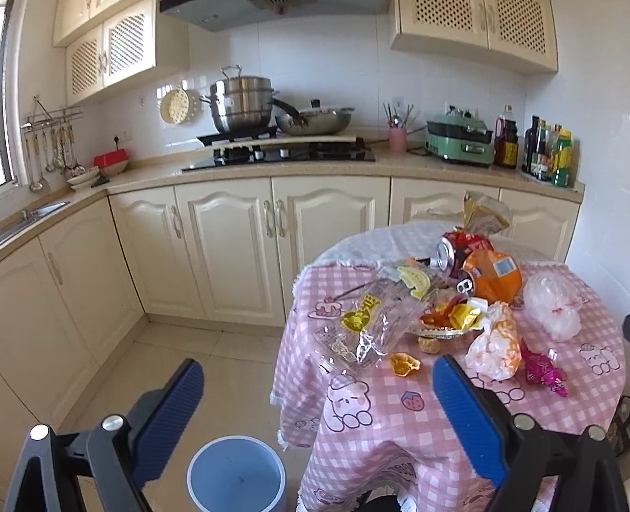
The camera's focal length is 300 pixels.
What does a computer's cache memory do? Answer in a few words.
Stores frequently used data for quick access
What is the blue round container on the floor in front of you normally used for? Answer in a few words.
Holding rubbish
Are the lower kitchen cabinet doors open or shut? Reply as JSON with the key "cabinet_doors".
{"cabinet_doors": "shut"}
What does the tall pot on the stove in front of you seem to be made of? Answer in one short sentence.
It seems to be made of shiny metal, likely stainless steel.
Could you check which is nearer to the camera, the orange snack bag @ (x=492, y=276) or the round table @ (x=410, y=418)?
the round table
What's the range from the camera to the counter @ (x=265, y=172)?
0.996 m
